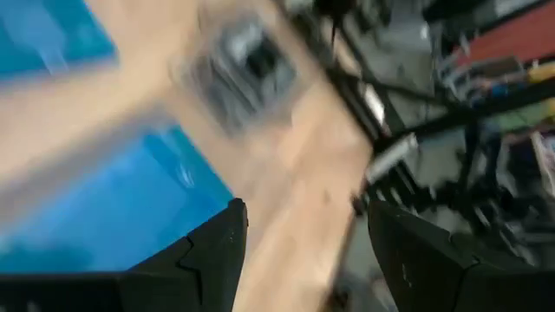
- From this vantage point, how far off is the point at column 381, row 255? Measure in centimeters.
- About 9.4 cm.
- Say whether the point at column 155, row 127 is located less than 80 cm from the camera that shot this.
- yes
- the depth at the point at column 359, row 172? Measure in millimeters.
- 666 mm from the camera.
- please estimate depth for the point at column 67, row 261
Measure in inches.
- Somewhere near 10.2 in.
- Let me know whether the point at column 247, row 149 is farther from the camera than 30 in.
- no
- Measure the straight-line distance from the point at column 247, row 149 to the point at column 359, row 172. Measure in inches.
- Around 13.0 in, point to point.
